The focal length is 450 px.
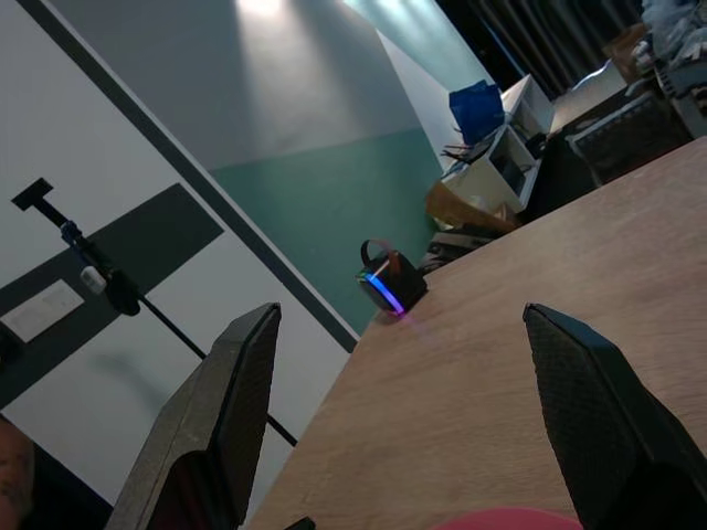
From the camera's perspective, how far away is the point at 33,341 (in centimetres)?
114.0

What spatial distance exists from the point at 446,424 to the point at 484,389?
42 millimetres

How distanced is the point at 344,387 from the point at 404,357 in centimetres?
10.8

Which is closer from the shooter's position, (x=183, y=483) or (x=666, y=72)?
(x=183, y=483)

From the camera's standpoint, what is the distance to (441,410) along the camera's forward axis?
15.47 inches

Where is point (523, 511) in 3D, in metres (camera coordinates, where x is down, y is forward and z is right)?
(0.129, 0.228, 0.089)

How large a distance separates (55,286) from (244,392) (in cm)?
137.1

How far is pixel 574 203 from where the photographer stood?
0.535m

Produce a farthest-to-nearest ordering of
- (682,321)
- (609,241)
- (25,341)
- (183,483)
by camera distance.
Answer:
(25,341) > (609,241) > (682,321) > (183,483)

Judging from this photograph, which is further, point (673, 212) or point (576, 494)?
point (673, 212)

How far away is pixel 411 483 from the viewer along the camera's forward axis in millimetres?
345

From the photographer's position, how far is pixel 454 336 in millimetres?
481

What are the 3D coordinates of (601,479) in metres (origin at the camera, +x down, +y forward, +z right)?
(0.037, 0.075, 0.042)

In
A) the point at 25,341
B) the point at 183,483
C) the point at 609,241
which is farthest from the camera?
the point at 25,341

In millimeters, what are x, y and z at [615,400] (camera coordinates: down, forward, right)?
(23, 71, 43)

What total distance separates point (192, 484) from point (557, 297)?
1.281ft

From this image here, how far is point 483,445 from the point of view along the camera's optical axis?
0.321 metres

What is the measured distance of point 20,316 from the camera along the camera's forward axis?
3.747 ft

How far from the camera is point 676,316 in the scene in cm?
28.3

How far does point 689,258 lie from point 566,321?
0.954ft

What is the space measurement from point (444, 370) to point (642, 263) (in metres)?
0.194

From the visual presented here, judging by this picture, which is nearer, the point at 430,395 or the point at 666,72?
the point at 430,395

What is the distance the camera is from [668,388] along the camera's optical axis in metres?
0.245
